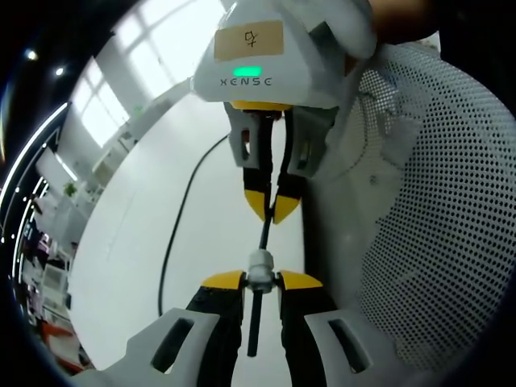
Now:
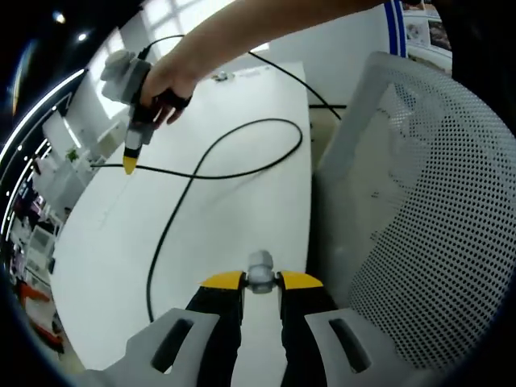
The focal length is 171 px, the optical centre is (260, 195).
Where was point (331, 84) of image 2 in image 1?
hidden
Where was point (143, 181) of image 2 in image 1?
[141, 202]
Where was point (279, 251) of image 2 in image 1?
[281, 251]
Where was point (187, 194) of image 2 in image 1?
[184, 208]
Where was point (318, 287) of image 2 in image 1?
on the gripper
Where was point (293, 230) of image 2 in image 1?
[293, 227]
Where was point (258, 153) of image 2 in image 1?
hidden
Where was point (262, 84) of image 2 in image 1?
hidden
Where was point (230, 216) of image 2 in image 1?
[228, 223]
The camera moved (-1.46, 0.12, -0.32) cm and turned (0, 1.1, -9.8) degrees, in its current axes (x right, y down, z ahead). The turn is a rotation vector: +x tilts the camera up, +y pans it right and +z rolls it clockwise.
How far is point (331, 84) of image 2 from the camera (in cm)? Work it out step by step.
Match in image 1: hidden, so can't triangulate
Depth by eye ≈ 162.6 cm
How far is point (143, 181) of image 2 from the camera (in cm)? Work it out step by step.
Match in image 1: (141, 202)
Lens distortion: too large to triangulate
Depth by eye ≈ 42.5 cm
